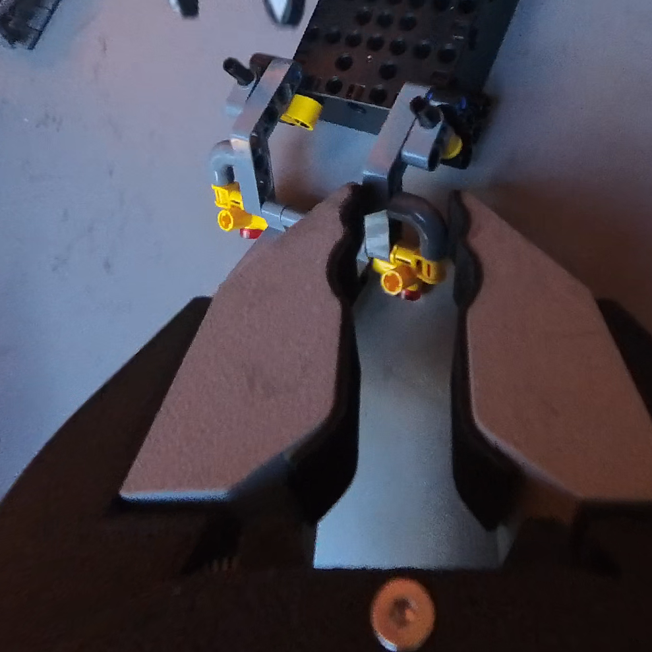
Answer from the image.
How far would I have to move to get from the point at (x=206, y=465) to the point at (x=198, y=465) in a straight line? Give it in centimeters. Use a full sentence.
The distance of the point at (x=206, y=465) from the point at (x=198, y=465) is about 0.1 cm.

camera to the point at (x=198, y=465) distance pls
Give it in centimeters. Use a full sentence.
Along the camera's viewing axis, the point at (x=198, y=465) is 7.4 cm out.

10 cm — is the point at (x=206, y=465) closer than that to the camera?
yes

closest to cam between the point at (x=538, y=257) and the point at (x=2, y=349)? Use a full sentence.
In the comparison between the point at (x=538, y=257) and the point at (x=2, y=349), the closer to the camera is the point at (x=538, y=257).

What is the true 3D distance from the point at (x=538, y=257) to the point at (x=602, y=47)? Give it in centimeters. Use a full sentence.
The straight-line distance between the point at (x=538, y=257) and the point at (x=602, y=47) is 8.9 cm.

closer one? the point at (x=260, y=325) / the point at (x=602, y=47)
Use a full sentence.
Looking at the point at (x=260, y=325) and the point at (x=602, y=47), the camera sits closer to the point at (x=260, y=325).

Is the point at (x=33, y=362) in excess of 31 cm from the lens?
no

